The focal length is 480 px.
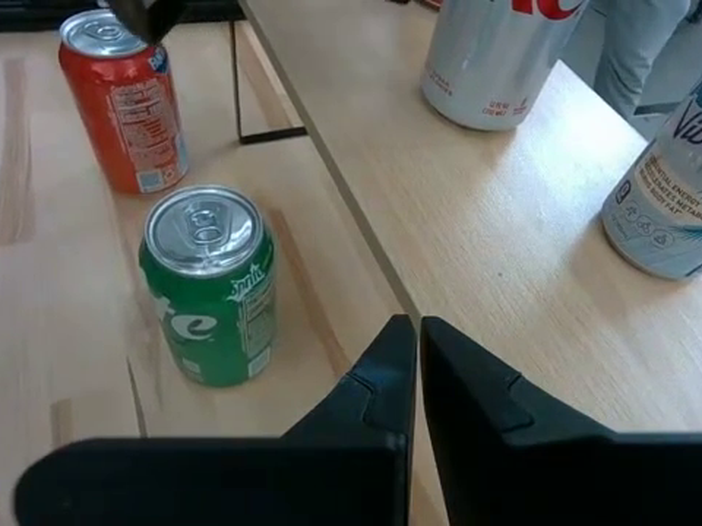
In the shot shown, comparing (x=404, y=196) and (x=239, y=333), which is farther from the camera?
(x=239, y=333)

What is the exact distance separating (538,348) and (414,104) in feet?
0.505

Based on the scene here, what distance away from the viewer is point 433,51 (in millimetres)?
247

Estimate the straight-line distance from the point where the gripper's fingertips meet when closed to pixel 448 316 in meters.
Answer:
0.082

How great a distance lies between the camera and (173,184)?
393 millimetres

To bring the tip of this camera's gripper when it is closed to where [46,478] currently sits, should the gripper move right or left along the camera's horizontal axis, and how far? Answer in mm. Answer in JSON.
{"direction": "left", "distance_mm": 41}

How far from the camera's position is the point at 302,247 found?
379 millimetres

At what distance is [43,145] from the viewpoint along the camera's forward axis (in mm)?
409

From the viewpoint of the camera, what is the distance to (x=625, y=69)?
1.394m

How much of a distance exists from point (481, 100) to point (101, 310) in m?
0.275

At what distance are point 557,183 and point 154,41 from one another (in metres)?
0.204

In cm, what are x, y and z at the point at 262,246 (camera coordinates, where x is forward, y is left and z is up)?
(23.0, 4.2, 0.8)

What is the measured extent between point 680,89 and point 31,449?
294.0cm

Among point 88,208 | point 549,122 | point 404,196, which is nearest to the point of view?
point 404,196

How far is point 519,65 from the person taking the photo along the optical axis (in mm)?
229

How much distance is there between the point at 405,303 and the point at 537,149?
12.9 centimetres

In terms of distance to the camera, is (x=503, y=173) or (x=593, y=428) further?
(x=503, y=173)

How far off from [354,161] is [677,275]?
0.159 metres

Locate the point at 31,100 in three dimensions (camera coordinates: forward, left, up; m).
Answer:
(0.439, 0.285, 0.146)

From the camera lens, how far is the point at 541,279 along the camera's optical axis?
20.4cm

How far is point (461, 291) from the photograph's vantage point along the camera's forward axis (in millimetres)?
196

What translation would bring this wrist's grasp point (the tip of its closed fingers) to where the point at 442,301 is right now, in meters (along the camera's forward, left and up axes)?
(0.083, -0.020, 0.002)

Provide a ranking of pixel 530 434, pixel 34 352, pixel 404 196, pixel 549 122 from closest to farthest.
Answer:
pixel 530 434
pixel 404 196
pixel 549 122
pixel 34 352

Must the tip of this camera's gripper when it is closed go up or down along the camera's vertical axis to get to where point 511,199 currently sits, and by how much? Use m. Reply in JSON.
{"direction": "up", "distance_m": 0.049}

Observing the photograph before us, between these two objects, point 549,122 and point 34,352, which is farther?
point 34,352

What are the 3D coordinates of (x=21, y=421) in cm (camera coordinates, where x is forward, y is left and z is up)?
(28.2, 18.7, -9.0)

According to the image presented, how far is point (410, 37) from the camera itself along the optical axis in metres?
0.309
